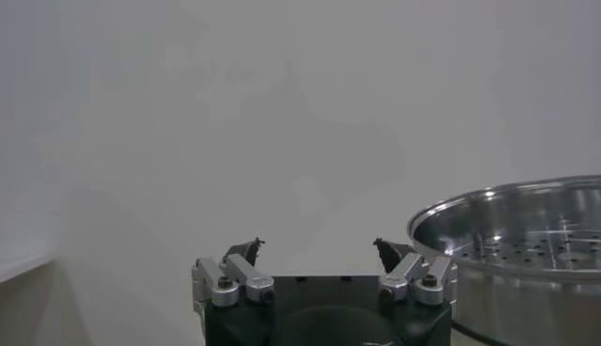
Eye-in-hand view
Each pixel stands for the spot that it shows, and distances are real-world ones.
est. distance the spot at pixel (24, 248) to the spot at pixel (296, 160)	57.6 centimetres
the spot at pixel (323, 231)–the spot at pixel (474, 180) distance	32.9 centimetres
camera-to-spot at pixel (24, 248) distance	61.8 centimetres
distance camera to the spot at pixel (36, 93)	58.5 centimetres
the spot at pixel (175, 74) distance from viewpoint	59.1 centimetres
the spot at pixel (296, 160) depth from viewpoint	61.9 centimetres
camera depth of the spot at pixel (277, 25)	58.7 centimetres
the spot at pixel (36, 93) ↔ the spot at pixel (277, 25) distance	47.9 centimetres
